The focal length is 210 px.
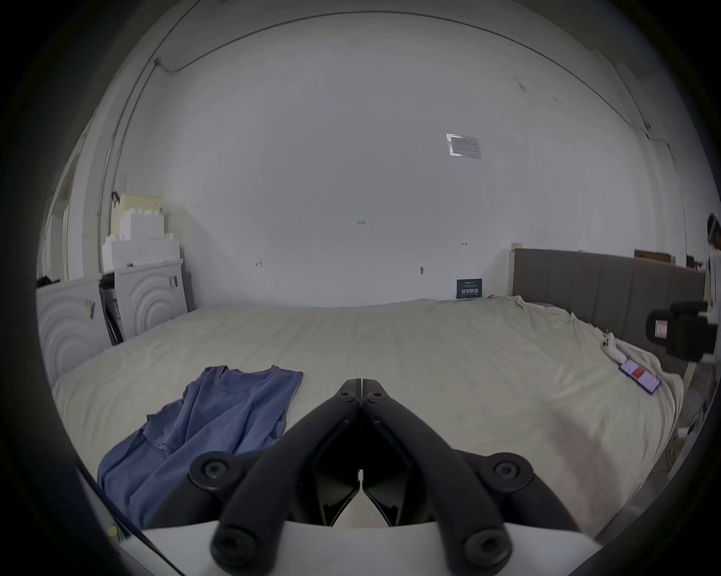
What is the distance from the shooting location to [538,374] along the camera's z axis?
0.381m

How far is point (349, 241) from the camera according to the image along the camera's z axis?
116.9 centimetres

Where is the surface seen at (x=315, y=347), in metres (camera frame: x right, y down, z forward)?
(-0.144, 0.185, 0.645)

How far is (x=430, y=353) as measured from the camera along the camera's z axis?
22.49 inches

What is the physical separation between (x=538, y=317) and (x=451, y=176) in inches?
35.50

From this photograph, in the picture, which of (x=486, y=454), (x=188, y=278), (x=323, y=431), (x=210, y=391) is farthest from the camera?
(x=188, y=278)

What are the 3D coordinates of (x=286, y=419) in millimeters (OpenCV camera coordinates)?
(-141, 247, 337)

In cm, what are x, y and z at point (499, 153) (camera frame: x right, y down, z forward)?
(90.8, -89.4, 101.8)

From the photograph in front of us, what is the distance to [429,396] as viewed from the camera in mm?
395

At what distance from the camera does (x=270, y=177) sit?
1106 millimetres

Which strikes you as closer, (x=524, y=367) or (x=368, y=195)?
(x=524, y=367)

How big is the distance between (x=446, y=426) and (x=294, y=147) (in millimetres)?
1451

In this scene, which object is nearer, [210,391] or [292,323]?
[210,391]

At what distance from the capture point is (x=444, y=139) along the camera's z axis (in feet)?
3.371

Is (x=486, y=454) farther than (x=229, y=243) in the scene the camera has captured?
No

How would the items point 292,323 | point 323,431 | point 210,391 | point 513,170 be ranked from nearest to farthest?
point 323,431 → point 210,391 → point 292,323 → point 513,170

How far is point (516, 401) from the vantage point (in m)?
0.324

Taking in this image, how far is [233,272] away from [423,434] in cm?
145.0

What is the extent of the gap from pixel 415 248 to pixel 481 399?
36.53 inches

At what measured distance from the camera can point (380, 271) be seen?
3.918 feet

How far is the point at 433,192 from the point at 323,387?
1137 millimetres

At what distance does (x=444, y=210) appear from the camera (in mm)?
1117

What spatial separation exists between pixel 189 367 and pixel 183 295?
3.182 feet
